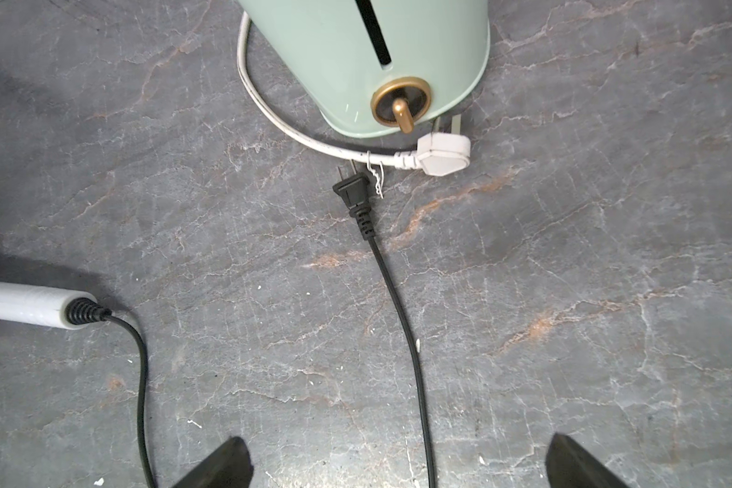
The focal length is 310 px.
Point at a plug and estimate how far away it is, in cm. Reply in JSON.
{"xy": [444, 148], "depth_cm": 20.8}
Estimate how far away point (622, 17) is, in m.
0.218
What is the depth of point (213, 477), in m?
0.076
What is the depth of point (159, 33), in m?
0.326
